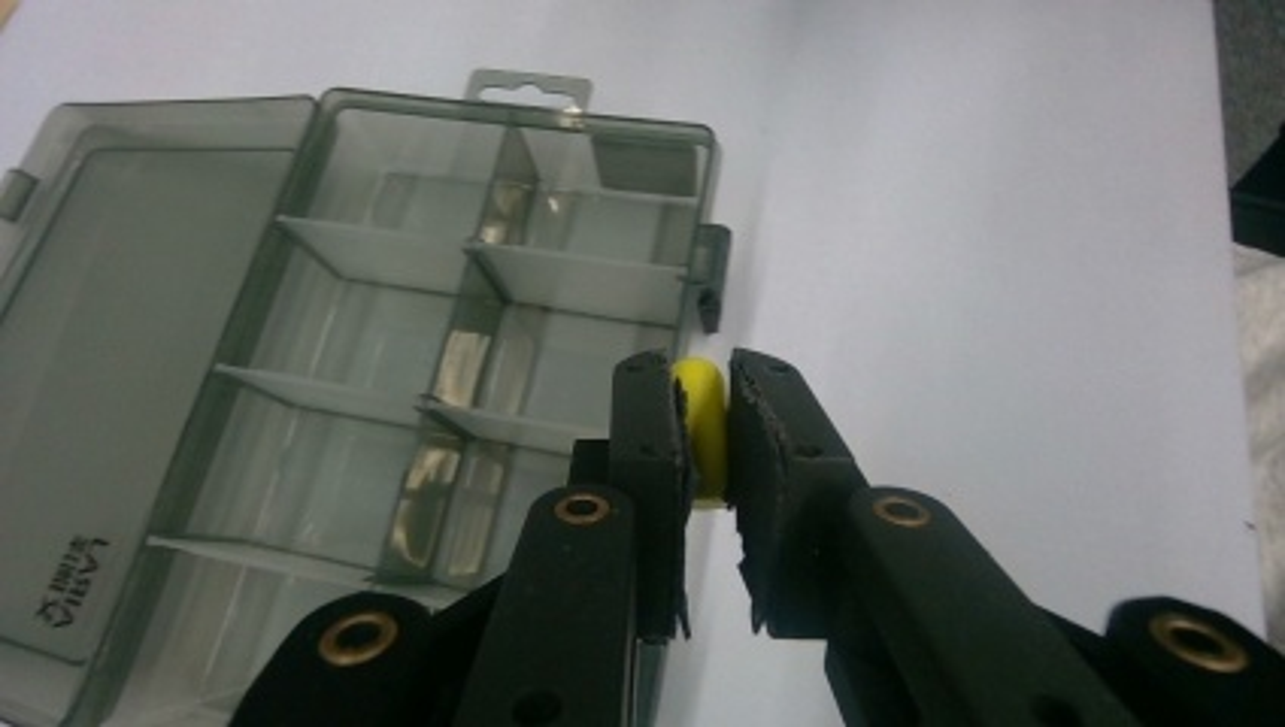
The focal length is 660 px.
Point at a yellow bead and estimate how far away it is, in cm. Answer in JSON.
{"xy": [698, 416], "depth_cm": 9.2}
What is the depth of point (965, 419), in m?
0.207
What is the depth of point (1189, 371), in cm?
20.7
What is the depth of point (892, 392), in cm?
21.2
